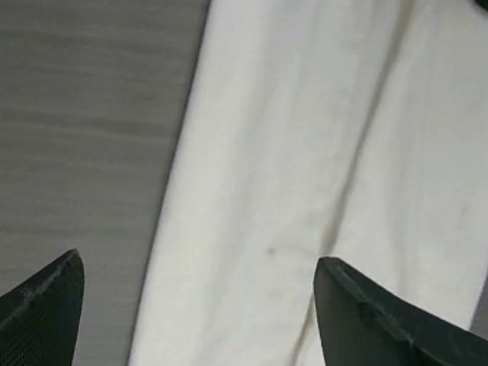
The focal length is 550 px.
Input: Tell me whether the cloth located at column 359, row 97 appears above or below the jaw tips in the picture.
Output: Above
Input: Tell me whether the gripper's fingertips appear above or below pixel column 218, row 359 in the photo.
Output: Above
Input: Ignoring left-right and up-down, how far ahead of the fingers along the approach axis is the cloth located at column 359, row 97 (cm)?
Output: 19.7 cm
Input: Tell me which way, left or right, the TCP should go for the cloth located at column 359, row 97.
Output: Right
